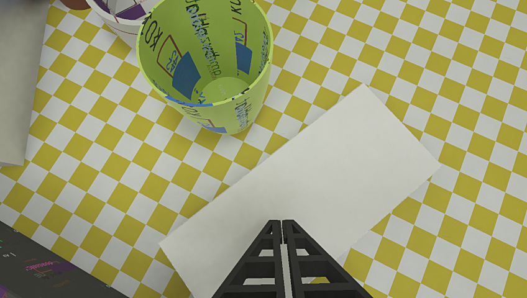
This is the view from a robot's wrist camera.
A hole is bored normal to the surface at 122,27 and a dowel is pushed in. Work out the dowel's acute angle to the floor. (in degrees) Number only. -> 1
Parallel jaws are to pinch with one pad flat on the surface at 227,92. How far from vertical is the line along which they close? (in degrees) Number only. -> 0
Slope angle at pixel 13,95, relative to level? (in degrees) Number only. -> 90
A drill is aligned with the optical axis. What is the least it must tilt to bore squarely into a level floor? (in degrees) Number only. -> 13
